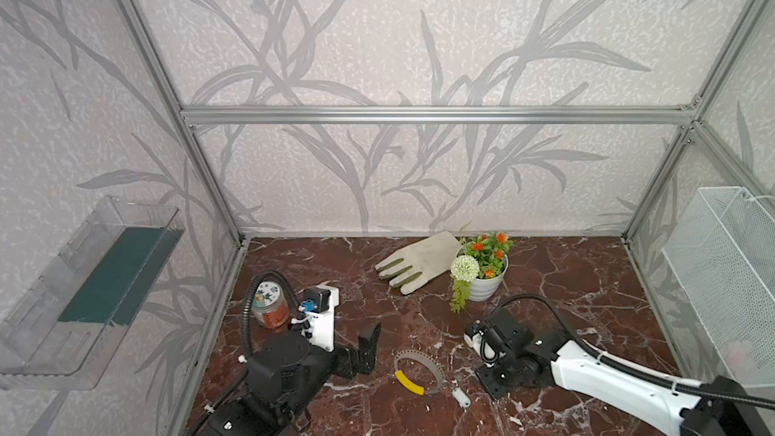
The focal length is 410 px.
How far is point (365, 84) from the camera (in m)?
0.939
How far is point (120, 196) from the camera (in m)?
0.807
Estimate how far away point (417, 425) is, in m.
0.880
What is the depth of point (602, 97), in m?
0.970
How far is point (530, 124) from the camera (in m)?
1.023
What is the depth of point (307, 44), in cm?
87.2
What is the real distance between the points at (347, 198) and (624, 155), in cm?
76.2
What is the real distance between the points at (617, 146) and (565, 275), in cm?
36.2
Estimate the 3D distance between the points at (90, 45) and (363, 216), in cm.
69.9
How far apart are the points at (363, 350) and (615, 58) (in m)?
0.826
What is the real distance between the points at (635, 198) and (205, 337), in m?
1.249
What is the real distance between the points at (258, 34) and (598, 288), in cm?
101.4
